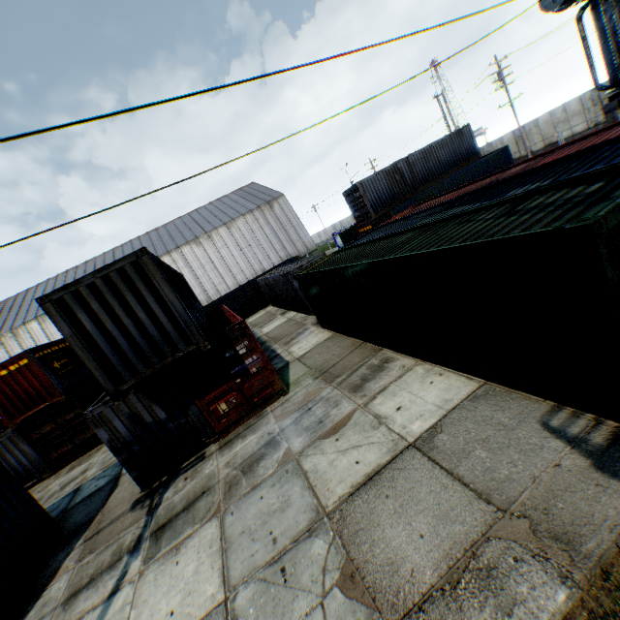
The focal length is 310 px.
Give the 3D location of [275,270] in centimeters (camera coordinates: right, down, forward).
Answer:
(-319, -364, 2880)

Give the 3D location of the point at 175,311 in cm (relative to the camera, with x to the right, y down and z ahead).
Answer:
(-344, 4, 795)

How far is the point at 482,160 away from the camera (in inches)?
939

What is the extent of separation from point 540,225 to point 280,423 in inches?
304

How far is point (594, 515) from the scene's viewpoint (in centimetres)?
360

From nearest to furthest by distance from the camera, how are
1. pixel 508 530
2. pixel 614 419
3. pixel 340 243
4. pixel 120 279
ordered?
pixel 508 530 → pixel 614 419 → pixel 120 279 → pixel 340 243

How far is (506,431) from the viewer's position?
16.9 feet

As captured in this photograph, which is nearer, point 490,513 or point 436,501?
point 490,513

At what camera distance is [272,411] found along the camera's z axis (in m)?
10.1

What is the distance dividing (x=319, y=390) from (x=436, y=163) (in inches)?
938

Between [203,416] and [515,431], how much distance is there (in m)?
8.42

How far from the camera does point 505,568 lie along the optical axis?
3.58m

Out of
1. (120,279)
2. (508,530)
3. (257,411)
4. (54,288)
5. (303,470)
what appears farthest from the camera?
(54,288)

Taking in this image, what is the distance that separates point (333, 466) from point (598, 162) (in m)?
8.05

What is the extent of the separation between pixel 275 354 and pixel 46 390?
37.4 ft

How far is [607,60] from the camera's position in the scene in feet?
30.6

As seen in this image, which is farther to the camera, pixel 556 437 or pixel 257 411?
pixel 257 411

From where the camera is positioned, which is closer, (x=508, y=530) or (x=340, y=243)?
(x=508, y=530)

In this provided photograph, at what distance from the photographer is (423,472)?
525 centimetres

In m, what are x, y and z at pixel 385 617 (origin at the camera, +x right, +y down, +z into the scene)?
(0.90, 3.69, 3.72)

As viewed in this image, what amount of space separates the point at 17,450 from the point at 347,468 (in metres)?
18.0

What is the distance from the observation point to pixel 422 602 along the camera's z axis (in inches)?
145

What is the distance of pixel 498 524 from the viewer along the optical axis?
4004 mm
